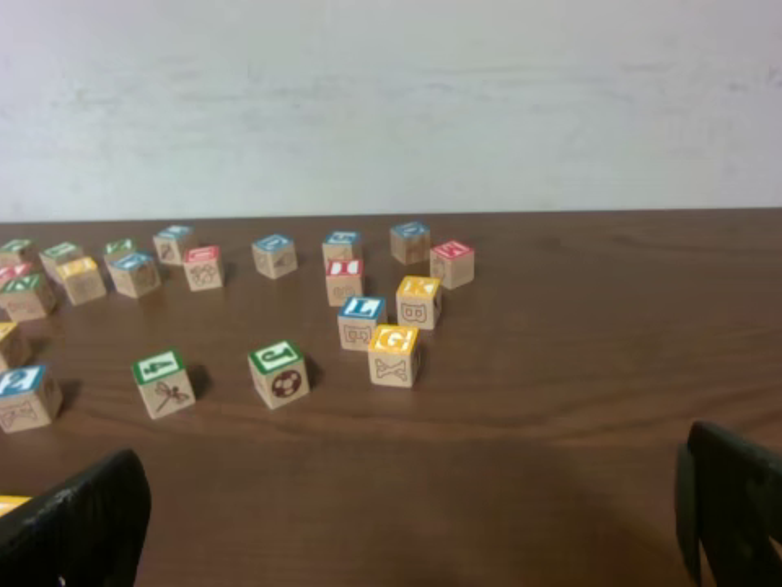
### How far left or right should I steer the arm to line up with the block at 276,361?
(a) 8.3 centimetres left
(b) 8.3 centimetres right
a

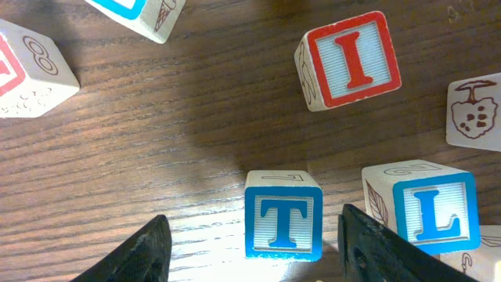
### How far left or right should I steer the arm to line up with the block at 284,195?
1.4 centimetres right

